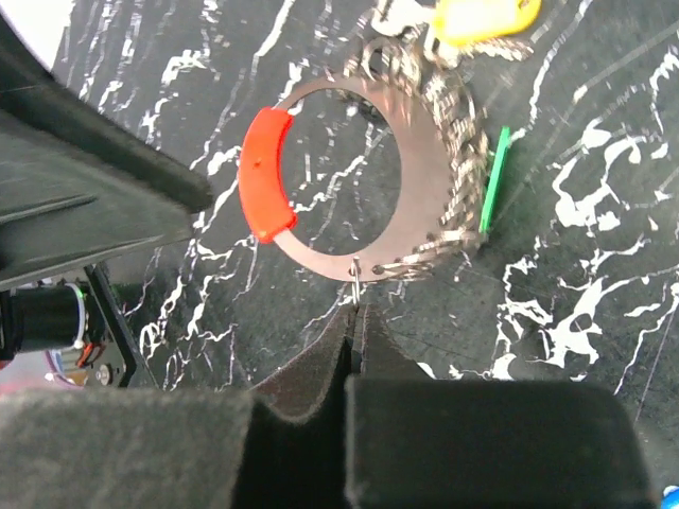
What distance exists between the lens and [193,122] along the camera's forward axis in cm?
36.7

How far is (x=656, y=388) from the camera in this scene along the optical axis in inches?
6.18

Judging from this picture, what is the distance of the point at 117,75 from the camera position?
1.505ft

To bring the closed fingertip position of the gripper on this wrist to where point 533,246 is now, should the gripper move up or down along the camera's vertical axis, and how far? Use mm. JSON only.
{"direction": "up", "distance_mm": 23}

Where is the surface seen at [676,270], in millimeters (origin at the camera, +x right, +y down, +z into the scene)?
(121, 6, 154)

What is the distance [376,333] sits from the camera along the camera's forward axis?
11.1 centimetres

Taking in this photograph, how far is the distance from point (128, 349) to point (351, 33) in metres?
0.341

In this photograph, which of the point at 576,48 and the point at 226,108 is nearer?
the point at 576,48

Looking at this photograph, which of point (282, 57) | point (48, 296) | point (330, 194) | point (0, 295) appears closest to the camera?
point (330, 194)

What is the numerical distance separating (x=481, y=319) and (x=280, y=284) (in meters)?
0.137

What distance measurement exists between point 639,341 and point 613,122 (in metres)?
0.085

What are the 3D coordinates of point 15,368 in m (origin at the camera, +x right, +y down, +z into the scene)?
(-0.429, 0.152, 0.647)

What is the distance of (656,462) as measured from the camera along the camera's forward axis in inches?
6.15

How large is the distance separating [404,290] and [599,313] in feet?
0.302

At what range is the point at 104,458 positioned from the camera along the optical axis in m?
0.032

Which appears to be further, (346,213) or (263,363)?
(263,363)

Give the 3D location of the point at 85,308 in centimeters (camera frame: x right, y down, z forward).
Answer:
(-24.3, 5.2, 46.3)

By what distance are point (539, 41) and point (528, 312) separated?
0.379 ft

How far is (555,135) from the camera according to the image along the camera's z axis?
7.23 inches

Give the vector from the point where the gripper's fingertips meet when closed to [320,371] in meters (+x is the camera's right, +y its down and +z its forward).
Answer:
(-0.009, 0.003, -0.061)

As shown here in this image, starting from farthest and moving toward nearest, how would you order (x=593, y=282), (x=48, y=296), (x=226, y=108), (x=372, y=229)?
(x=48, y=296), (x=226, y=108), (x=372, y=229), (x=593, y=282)

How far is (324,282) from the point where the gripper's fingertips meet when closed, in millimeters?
122

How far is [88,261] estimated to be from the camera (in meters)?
0.178

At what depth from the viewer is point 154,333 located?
40.1cm

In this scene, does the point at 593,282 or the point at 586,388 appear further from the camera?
the point at 593,282

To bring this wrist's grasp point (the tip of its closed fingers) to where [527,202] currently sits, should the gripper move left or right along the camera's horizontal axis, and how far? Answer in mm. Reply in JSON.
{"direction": "right", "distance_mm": 75}

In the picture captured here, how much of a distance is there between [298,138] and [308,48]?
0.055 metres
